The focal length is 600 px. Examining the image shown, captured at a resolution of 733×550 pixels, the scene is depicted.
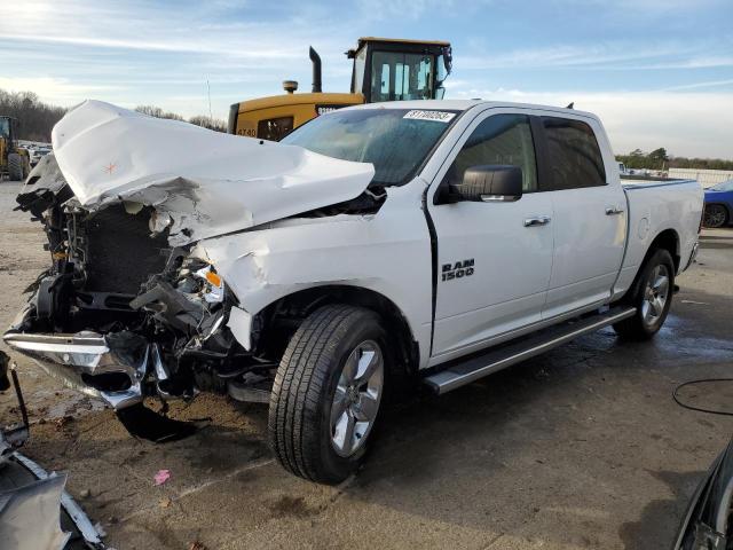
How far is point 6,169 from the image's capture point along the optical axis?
1088 inches

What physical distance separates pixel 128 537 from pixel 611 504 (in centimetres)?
226

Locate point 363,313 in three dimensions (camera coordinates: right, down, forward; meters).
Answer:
(-0.01, 0.19, 2.96)

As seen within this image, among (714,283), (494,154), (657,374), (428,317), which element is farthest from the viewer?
(714,283)

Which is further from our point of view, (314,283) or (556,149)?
(556,149)

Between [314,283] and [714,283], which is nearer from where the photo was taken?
[314,283]

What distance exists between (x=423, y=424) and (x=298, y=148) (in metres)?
1.85

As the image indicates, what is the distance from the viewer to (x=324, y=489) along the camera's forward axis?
9.98 ft

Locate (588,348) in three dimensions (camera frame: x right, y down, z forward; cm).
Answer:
(202, 67, 551)

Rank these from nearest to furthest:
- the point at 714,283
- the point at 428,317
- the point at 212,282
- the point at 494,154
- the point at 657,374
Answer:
the point at 212,282
the point at 428,317
the point at 494,154
the point at 657,374
the point at 714,283

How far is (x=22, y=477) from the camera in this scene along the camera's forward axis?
2.70 metres

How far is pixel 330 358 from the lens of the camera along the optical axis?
2742mm

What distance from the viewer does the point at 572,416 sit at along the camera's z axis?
3984 mm

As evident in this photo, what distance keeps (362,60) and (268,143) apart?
730 centimetres

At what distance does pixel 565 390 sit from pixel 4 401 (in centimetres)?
384

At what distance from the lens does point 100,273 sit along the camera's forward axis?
10.7ft

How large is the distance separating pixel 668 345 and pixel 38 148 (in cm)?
4481

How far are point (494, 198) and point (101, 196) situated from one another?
1953 mm

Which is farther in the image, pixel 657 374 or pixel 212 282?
pixel 657 374

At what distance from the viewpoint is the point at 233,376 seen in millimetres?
2900

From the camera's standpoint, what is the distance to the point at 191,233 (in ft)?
8.94

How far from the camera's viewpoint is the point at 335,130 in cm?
426

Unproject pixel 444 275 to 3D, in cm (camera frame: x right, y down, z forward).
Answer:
(43, 0, 330)
